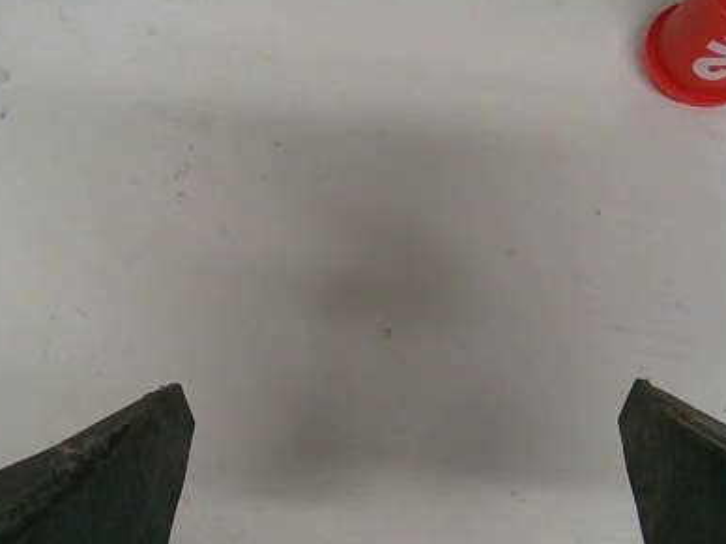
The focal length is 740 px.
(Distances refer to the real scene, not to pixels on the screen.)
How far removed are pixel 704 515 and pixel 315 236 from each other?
14.9 cm

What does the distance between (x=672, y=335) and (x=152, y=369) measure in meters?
0.16

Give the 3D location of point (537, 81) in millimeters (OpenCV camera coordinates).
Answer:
(57, -62, 242)

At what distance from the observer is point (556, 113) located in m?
0.24

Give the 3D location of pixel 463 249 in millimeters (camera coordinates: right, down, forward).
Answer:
(31, -7, 228)

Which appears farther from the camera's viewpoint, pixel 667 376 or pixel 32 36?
pixel 32 36

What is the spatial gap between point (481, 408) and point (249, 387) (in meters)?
0.07

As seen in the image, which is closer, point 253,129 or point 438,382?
point 438,382

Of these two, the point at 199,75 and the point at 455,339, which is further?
the point at 199,75

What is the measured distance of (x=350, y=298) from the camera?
225 mm

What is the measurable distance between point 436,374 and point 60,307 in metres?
0.12

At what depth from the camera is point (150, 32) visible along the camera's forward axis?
0.25 metres

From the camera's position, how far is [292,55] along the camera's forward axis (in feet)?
0.82

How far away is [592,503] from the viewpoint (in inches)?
8.09

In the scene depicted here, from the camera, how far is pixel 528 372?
0.22 metres

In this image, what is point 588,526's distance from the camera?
0.20 meters

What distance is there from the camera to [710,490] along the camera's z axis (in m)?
0.10

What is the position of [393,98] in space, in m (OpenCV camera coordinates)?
(0.010, -0.057, 0.243)

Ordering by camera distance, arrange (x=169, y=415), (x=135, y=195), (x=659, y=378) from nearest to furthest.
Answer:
1. (x=169, y=415)
2. (x=659, y=378)
3. (x=135, y=195)

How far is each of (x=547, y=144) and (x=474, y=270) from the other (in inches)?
1.89

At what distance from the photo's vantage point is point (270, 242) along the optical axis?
231mm

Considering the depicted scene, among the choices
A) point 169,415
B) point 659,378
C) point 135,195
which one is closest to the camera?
point 169,415

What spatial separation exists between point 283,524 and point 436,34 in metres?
0.17
